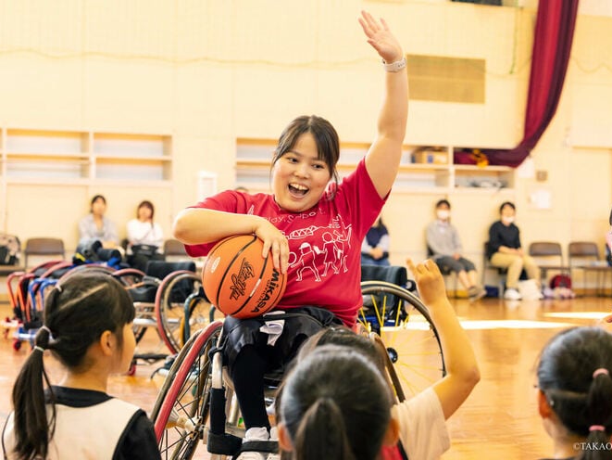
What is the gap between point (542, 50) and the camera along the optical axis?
11545mm

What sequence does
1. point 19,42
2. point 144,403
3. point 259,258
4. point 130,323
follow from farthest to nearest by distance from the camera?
point 19,42, point 144,403, point 259,258, point 130,323

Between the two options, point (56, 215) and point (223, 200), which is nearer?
point (223, 200)

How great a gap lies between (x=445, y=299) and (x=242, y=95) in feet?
30.4

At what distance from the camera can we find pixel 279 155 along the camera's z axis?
244 centimetres

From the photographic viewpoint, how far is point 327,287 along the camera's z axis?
7.65ft

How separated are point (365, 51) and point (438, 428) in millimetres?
9909

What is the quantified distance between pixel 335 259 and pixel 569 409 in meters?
1.13

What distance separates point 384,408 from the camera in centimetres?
114

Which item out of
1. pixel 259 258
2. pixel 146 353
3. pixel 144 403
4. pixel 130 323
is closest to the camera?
pixel 130 323

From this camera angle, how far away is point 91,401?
1532 millimetres

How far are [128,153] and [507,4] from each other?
5.31 m

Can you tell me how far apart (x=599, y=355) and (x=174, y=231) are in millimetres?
1292

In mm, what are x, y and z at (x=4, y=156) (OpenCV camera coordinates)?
(-3346, -816, 9790)

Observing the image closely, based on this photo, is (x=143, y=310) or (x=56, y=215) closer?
(x=143, y=310)

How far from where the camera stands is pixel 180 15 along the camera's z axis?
1029cm

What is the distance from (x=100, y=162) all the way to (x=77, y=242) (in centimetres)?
98

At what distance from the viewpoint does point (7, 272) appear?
9.60m

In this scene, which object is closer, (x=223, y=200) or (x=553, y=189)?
(x=223, y=200)

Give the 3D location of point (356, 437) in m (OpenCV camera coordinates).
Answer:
(0.06, 0.26, 1.12)

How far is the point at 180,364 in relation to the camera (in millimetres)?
2455

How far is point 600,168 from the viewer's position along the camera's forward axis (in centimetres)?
1215

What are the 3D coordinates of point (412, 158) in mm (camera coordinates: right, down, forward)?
(1399, -943, 11643)
